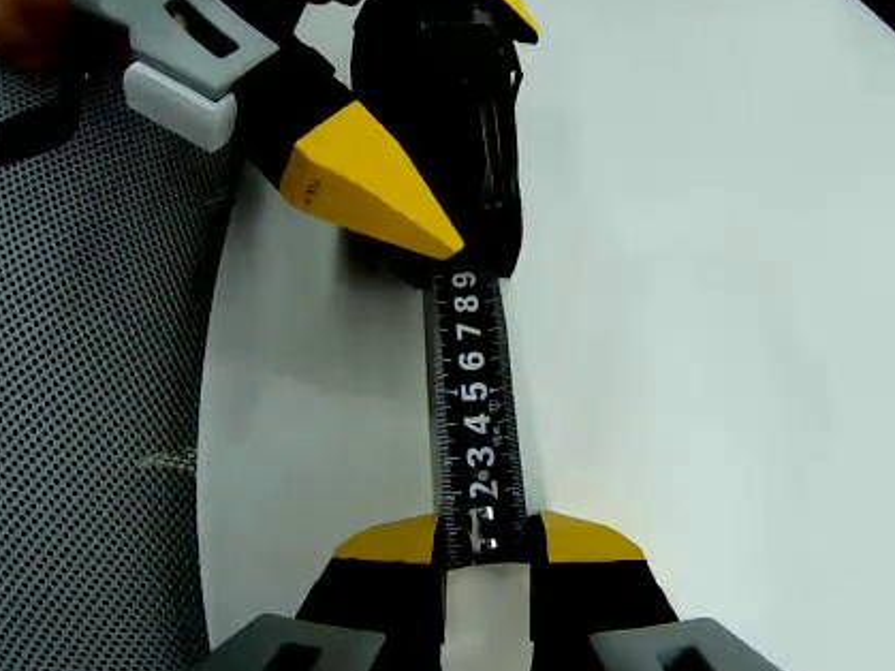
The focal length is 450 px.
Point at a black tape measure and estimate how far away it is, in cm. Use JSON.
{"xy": [481, 511], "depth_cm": 10.9}
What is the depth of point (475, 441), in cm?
11.7
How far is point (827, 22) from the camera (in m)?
0.246
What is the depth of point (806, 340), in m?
0.142
